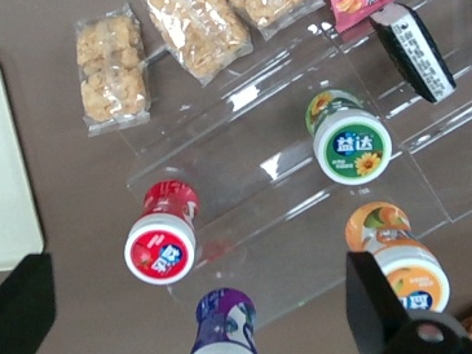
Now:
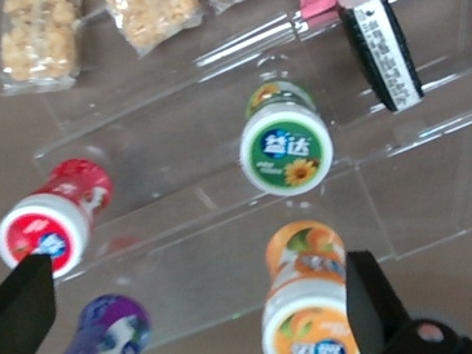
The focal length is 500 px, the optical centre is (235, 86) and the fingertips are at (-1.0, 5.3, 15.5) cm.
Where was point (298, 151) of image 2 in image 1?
[364, 146]
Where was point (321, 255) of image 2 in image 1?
[394, 227]
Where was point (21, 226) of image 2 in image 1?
[143, 243]
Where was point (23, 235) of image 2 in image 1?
[146, 250]
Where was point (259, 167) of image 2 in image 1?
[334, 164]
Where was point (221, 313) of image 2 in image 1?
[312, 290]
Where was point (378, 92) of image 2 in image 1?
[417, 88]
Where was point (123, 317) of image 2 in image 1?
[235, 304]
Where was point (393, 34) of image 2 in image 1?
[425, 40]
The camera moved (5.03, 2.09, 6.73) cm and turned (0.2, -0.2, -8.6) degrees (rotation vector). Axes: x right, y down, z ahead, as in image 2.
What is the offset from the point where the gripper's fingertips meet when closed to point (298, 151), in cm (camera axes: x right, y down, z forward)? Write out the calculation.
In image 1: (364, 146)
Lens distortion: small
Without the rotation = (364, 146) rotated by (-0.2, 0.2, 8.6) degrees = (355, 167)
Disparity in x = 355 - 298 = 57 px
Pixels from centre = 355 - 235 = 120 px
Depth = (focal length · move right - pixels from centre · move ahead) / disparity = (500 · 5.03 - 120 · 6.73) / 57 = (2515 - 807.6) / 57 = 1707.4 / 57 = 30.0 cm
Right of the camera = (x - centre x) · depth / focal length = (298 - 235) · 30.0 / 500 = 3.8 cm
Down from the camera = (y - centre y) · depth / focal length = (151 - 86) · 30.0 / 500 = 3.9 cm
From the fingertips = (right, down, depth) - fingertips = (3.8, 3.9, 30.0) - (-1.0, 5.3, 15.5) = (4.8, -1.4, 14.5) cm
Between the fingers? no
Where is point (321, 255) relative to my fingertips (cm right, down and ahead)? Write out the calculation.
In image 1: (394, 227)
Lens distortion: small
Without the rotation = (394, 227) rotated by (-0.2, 0.2, 8.6) degrees = (373, 251)
Disparity in x = 373 - 321 = 52 px
Pixels from centre = 373 - 235 = 138 px
Depth = (focal length · move right - pixels from centre · move ahead) / disparity = (500 · 5.03 - 138 · 6.73) / 52 = (2515 - 928.74) / 52 = 1586.26 / 52 = 30.5 cm
Right of the camera = (x - centre x) · depth / focal length = (321 - 235) · 30.5 / 500 = 5.2 cm
Down from the camera = (y - centre y) · depth / focal length = (255 - 86) · 30.5 / 500 = 10.3 cm
From the fingertips = (right, down, depth) - fingertips = (5.2, 10.3, 30.5) - (-1.0, 5.3, 15.5) = (6.2, 5.0, 15.0) cm
Between the fingers? no
